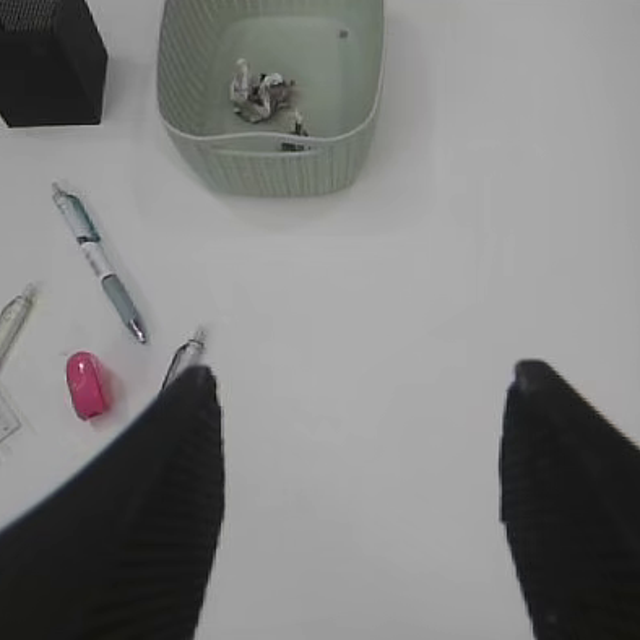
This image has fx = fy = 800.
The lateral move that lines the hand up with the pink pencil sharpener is 16 cm to the left.
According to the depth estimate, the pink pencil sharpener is 50 cm from the camera.
